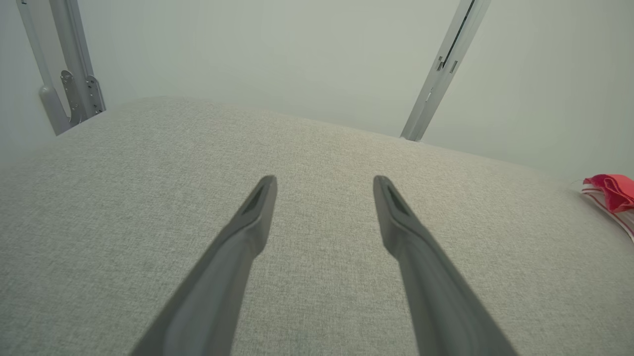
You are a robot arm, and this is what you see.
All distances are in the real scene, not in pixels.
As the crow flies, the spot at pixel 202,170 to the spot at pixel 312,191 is 4.9 inches.
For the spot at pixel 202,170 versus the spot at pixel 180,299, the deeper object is the spot at pixel 202,170.
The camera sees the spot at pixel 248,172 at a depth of 10.9 inches.
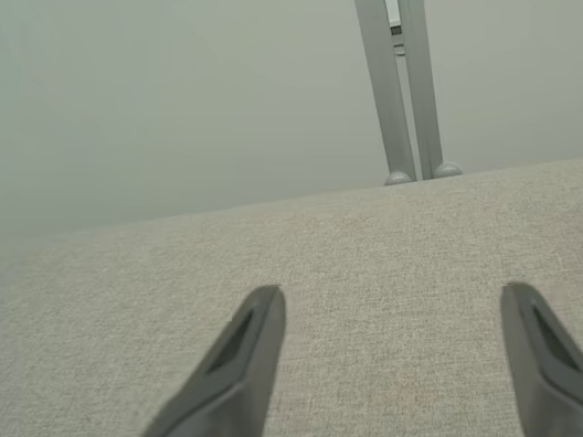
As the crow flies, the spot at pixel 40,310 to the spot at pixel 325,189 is 18.8 inches.
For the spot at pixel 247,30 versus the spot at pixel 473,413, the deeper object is the spot at pixel 247,30.
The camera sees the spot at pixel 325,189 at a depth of 31.6 inches.
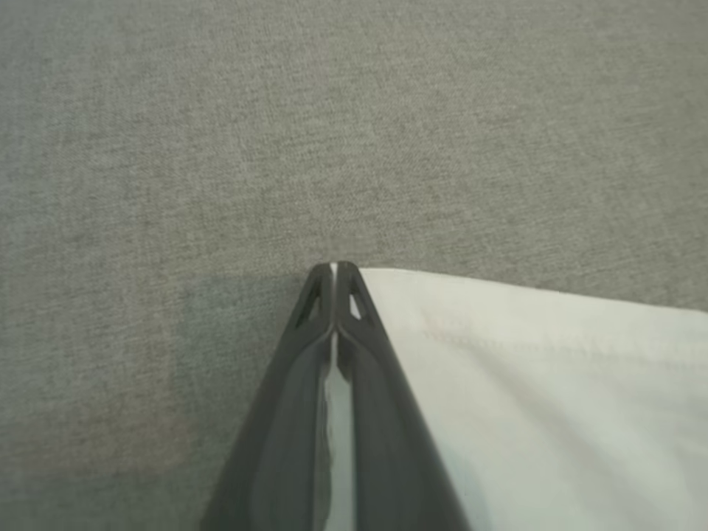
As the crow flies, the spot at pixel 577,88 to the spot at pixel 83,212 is 7.0 inches.
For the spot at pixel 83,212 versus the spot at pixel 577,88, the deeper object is the spot at pixel 577,88.
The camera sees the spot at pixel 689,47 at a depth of 6.3 inches.
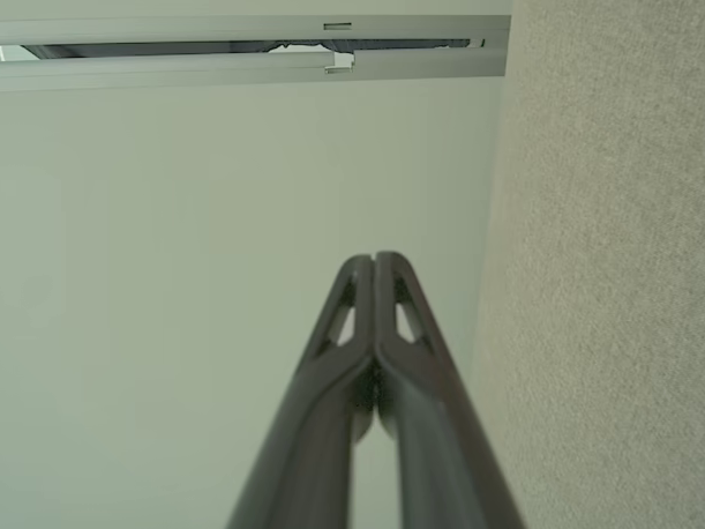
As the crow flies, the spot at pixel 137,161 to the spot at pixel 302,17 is 11.6 inches.
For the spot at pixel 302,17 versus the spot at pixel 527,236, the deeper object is the spot at pixel 302,17.
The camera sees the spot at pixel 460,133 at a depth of 30.8 inches.
